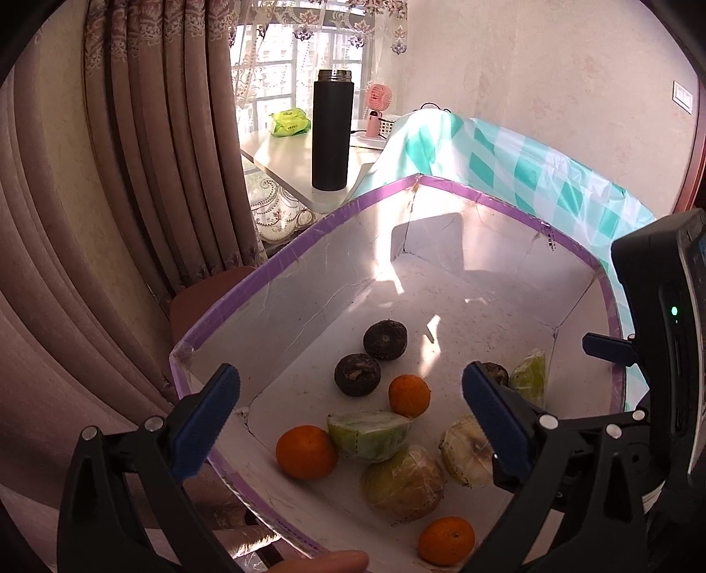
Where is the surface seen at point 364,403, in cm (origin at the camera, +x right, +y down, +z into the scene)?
(1.1, 10.0, 22.7)

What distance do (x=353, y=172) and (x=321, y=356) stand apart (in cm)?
41.4

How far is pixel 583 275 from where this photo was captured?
0.223m

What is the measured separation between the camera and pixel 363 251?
0.279 meters

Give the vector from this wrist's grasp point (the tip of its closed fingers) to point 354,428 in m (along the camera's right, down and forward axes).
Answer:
(0.002, 0.055, 0.029)

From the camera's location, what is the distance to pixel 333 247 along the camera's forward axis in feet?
0.764

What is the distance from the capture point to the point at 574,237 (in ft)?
1.379

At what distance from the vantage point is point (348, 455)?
0.525 ft

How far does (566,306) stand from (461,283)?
0.144 meters

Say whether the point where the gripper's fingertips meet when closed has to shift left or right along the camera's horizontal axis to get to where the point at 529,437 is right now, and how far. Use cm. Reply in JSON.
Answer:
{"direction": "right", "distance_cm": 5.2}

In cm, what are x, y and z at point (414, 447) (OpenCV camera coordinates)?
(4.8, 12.2, 18.3)

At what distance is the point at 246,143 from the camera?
73.1 cm

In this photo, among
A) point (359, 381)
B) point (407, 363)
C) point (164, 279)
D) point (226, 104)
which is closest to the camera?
point (359, 381)

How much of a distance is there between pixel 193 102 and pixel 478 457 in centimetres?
73.9

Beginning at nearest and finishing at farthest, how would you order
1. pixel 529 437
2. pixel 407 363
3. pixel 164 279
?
1. pixel 529 437
2. pixel 407 363
3. pixel 164 279

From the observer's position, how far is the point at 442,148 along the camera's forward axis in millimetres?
331

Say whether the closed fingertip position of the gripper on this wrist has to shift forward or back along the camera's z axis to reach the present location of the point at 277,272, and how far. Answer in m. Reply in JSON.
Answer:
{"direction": "forward", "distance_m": 0.052}

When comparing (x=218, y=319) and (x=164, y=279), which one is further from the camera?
(x=164, y=279)

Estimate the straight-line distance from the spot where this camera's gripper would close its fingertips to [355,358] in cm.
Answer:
10.7

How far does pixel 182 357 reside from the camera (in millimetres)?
127

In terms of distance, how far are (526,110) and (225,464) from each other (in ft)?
4.056

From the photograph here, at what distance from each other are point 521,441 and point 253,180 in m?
1.245

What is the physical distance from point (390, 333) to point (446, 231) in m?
0.153

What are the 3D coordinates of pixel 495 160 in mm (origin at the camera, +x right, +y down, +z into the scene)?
(275, -249, 428)

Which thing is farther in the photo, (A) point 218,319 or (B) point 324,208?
(B) point 324,208

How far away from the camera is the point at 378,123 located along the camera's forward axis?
71.0cm

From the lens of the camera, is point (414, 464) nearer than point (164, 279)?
Yes
